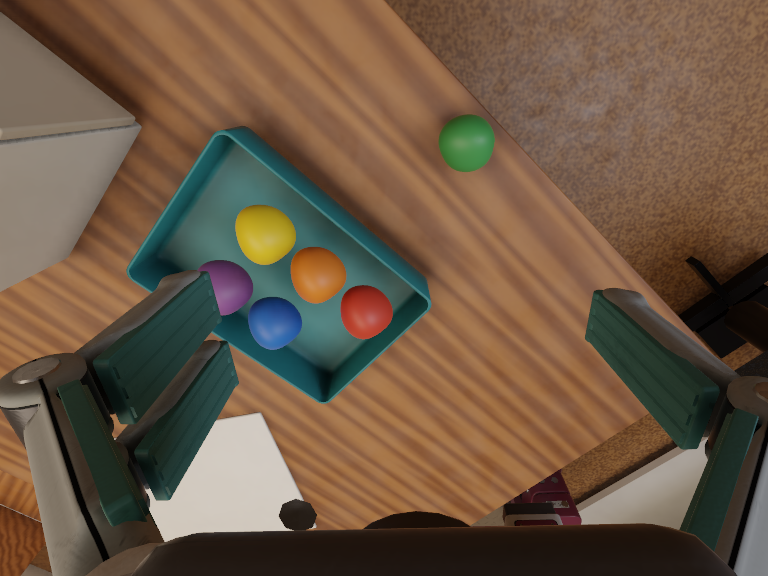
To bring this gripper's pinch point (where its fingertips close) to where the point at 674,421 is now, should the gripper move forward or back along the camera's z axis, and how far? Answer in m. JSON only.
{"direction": "back", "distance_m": 0.041}

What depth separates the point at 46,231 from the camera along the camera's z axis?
1.035 feet

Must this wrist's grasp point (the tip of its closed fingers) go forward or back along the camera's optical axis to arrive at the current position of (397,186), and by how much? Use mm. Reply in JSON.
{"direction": "forward", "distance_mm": 220}

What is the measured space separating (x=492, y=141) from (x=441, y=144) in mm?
38

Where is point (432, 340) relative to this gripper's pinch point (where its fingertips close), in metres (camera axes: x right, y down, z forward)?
(0.045, 0.045, 0.291)

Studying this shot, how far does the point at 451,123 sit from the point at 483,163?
0.131ft

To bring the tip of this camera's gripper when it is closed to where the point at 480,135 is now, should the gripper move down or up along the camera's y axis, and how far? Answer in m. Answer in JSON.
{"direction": "up", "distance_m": 0.124}

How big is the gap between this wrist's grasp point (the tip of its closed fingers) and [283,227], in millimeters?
185

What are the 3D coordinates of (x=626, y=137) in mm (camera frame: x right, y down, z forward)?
(647, -401, 1056)

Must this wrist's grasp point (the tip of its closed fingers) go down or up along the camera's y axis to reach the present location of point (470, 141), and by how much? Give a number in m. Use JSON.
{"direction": "up", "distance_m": 0.120}

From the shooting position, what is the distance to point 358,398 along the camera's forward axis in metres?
0.46

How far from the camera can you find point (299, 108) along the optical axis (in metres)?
0.33

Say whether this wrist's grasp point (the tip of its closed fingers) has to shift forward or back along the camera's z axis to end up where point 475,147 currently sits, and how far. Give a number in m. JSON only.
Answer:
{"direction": "forward", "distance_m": 0.165}

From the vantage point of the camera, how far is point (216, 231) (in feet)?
1.21

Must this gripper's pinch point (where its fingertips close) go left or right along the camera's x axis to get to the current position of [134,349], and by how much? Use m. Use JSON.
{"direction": "left", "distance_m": 0.063}

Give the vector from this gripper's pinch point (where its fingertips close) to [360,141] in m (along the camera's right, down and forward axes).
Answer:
(-0.026, -0.135, 0.203)

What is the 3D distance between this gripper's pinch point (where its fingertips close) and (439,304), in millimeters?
276

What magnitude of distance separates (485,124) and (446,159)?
38mm

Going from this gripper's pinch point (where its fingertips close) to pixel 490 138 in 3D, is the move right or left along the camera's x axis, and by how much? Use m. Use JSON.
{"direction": "right", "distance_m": 0.074}

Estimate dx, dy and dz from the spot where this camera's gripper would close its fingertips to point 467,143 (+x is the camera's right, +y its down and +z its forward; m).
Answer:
(0.056, -0.119, 0.163)
